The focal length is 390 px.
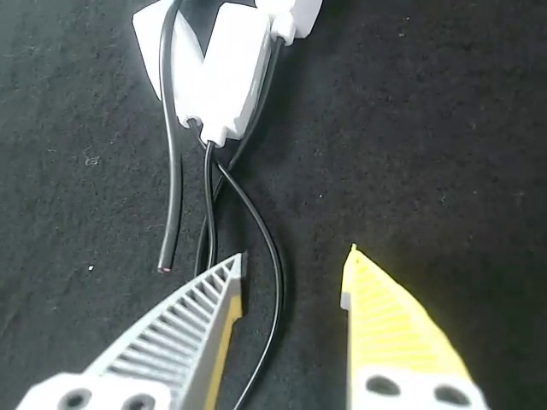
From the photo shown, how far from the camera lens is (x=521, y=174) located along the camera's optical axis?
0.137 m

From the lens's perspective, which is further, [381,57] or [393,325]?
[381,57]

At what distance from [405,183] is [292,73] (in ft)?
0.229

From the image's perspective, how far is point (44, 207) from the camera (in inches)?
7.90

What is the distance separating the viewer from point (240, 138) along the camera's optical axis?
169 millimetres

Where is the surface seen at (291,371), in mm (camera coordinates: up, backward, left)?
(-64, -145, -10)

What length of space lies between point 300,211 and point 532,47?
0.351 ft

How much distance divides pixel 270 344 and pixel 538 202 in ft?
0.350

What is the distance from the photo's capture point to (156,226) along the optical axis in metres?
0.177

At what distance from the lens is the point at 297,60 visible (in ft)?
0.577

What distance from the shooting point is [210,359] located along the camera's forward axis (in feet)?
0.301

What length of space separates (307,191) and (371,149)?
0.030 meters

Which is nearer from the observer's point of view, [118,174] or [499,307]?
[499,307]

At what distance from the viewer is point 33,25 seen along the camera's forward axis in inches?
9.44

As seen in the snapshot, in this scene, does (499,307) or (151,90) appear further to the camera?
(151,90)

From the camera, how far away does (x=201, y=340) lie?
8.9cm

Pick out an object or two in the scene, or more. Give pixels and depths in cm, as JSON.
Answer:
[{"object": "lead", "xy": [272, 255], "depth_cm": 15.4}]

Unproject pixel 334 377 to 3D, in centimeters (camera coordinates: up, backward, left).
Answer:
(-6.3, -14.0, -2.5)
